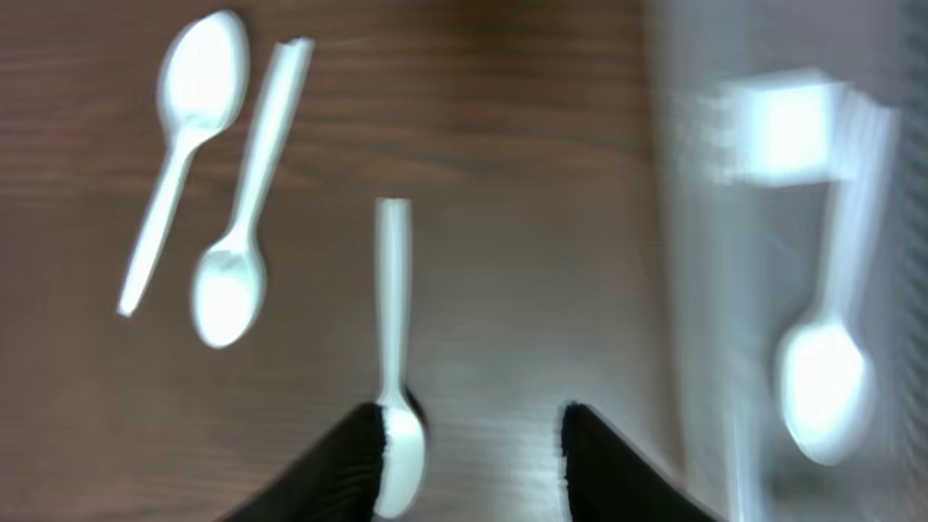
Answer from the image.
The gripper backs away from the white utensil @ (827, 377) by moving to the left.
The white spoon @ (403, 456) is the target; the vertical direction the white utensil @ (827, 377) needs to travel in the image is down.
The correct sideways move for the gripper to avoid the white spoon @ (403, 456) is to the right.
